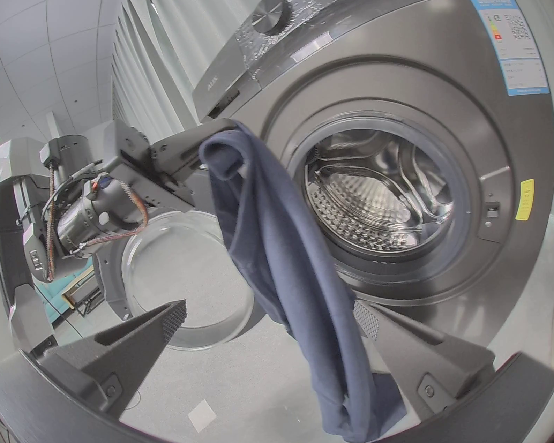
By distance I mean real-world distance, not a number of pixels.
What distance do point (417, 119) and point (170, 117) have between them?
5.062 feet

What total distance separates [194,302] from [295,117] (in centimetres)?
43.6

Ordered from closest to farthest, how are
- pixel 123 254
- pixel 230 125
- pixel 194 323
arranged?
pixel 230 125
pixel 123 254
pixel 194 323

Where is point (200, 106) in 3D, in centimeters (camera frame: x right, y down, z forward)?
(-17.4, -26.4, 34.9)

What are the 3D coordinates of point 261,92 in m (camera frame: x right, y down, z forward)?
(-0.023, -0.209, 0.253)

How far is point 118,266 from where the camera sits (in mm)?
298

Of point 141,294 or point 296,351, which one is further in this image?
point 296,351

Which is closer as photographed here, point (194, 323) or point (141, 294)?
point (141, 294)

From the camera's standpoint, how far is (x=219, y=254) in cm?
36.5

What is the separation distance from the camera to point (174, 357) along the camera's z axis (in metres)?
0.699

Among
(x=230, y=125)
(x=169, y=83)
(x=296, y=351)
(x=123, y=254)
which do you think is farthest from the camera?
(x=169, y=83)

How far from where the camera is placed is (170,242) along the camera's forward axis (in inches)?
12.83

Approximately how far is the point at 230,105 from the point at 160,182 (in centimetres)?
26.5

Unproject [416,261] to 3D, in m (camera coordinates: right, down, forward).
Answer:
(0.264, 0.078, 0.292)

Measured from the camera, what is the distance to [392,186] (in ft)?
1.591

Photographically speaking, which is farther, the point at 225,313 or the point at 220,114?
the point at 225,313

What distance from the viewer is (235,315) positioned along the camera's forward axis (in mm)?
417

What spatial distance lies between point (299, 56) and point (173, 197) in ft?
0.773

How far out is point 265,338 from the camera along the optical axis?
66.7 cm

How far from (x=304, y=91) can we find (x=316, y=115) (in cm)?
3.9

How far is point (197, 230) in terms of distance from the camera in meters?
0.340

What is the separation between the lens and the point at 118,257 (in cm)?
29.5

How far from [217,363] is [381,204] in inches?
34.30
